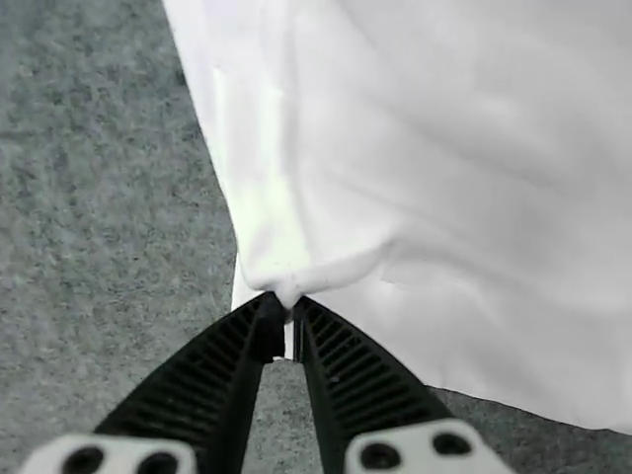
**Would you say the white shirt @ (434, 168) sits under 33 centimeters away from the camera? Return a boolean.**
True

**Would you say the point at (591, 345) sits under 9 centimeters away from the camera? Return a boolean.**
False

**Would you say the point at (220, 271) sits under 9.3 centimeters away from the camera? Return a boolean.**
False

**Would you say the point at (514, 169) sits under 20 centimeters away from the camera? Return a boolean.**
True

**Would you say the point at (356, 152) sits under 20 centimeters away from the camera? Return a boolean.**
True

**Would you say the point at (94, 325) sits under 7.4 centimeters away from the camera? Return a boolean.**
False

